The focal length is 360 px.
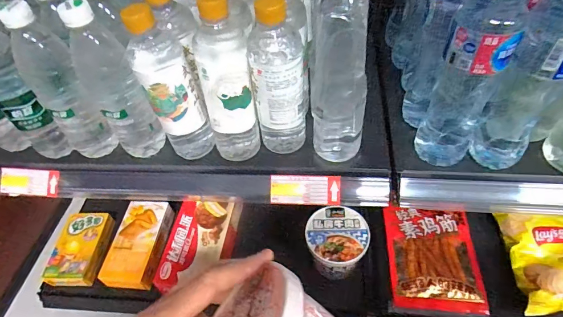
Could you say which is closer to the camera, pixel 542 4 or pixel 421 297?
pixel 542 4

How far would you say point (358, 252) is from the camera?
0.615 meters

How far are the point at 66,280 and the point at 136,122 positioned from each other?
437mm

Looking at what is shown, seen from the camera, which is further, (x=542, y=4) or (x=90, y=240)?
(x=90, y=240)

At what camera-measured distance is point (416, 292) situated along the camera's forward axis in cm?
64.6

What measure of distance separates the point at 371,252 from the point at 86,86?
56.9 cm

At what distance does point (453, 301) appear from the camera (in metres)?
0.635

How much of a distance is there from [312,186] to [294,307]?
26.4 centimetres

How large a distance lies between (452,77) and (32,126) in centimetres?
51.8

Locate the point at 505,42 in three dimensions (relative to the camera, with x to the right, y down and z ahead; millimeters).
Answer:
(207, -108, 330)

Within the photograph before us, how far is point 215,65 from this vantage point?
1.299 feet

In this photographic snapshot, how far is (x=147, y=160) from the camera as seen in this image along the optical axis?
20.47 inches

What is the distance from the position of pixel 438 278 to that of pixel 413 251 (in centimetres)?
6.2

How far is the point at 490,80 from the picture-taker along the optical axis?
371 mm

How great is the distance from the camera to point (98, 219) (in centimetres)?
76.3

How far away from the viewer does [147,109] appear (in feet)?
1.506

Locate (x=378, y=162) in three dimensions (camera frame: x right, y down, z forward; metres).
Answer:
(0.129, 0.006, 0.477)

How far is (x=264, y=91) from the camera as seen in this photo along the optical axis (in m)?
0.412

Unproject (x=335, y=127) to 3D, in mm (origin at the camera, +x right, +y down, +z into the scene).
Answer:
(67, -38, 441)

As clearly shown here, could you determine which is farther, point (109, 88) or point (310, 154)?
point (310, 154)

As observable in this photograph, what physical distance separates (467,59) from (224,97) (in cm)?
25.9

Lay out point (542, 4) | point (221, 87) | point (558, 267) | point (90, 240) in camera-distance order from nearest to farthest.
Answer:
point (542, 4) < point (221, 87) < point (558, 267) < point (90, 240)

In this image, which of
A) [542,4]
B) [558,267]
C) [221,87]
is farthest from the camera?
[558,267]
